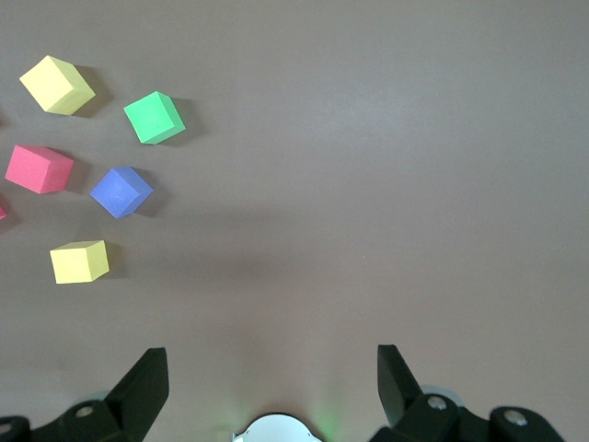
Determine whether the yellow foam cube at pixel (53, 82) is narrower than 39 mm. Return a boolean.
false

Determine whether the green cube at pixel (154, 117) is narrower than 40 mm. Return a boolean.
false

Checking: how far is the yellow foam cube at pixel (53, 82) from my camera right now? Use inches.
About 22 in.

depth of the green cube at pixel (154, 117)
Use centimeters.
Looks like 56 cm.

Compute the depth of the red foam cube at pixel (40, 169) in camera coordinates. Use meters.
It's 0.57 m away.

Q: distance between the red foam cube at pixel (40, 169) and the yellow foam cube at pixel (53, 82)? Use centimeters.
Around 14 cm, point to point.

